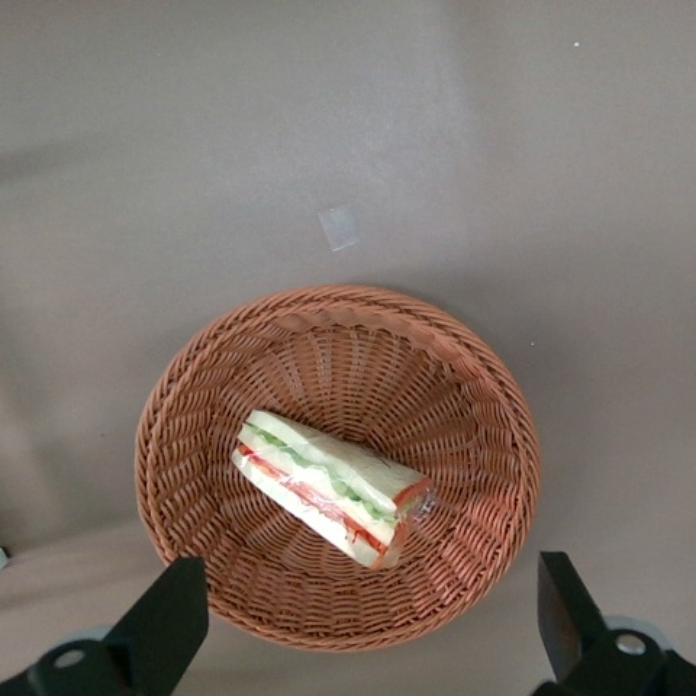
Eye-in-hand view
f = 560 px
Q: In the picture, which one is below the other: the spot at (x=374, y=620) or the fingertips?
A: The spot at (x=374, y=620).
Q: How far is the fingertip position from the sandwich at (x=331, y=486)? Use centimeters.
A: 21.4 centimeters.
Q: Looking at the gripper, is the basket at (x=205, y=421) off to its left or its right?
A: Left.
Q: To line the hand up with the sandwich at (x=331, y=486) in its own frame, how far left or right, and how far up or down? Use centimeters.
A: Left by 3.9 centimeters and down by 6.7 centimeters.
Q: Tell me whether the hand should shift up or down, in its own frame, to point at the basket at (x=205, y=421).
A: Down.
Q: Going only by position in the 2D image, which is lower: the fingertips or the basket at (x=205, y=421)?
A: The fingertips.
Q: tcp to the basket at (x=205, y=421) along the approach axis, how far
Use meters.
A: 0.274 meters.
